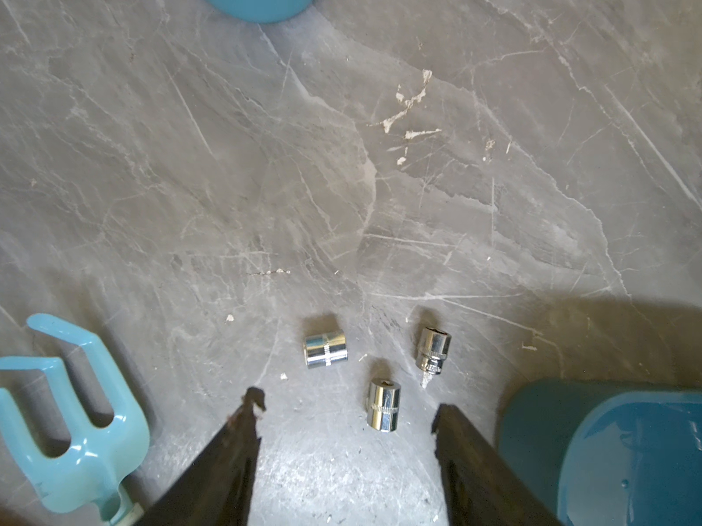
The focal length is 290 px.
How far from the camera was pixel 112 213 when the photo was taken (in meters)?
0.177

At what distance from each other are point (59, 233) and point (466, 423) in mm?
233

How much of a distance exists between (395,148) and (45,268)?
0.234 m

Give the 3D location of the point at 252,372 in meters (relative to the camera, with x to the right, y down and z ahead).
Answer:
(-0.063, 0.065, 0.189)

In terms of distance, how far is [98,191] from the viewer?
6.95 inches

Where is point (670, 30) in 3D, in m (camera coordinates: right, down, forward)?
(0.295, -0.202, 0.275)

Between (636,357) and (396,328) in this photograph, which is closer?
(396,328)

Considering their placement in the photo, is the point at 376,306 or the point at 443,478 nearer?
the point at 443,478

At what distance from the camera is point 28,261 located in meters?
0.168

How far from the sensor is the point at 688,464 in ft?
0.792

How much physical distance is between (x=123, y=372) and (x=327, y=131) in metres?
0.194

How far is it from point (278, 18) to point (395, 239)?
16.5 centimetres

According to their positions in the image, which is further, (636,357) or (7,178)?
(636,357)

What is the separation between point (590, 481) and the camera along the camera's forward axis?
22.4 cm

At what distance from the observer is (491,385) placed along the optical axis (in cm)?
21.9

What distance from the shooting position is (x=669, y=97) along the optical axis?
0.269 meters

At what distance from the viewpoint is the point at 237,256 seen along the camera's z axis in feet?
0.625
